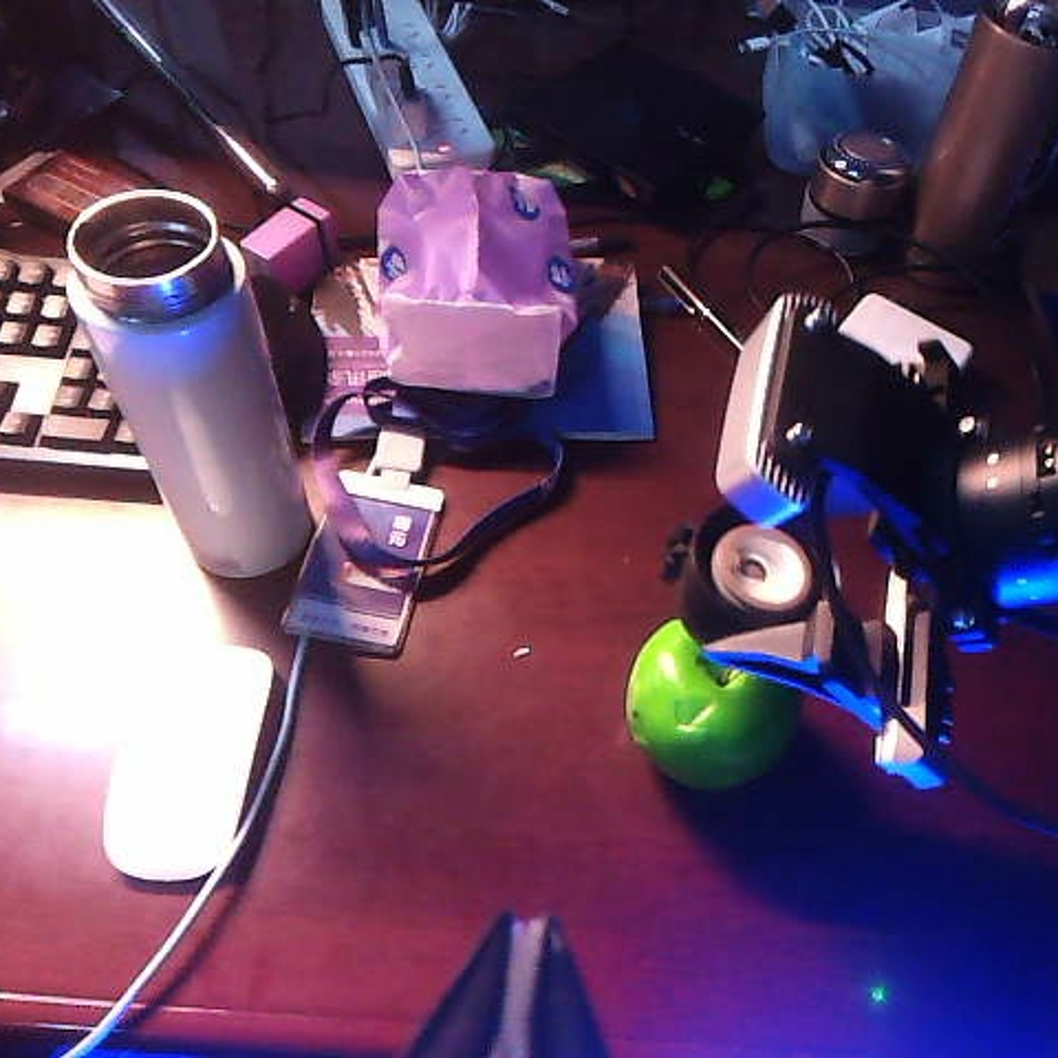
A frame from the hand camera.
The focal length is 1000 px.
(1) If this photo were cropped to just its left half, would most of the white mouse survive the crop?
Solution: yes
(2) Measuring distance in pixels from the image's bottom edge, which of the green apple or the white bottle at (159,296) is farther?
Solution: the white bottle
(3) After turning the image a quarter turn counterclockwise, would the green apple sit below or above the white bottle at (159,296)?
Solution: above
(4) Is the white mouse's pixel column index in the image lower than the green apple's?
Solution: yes
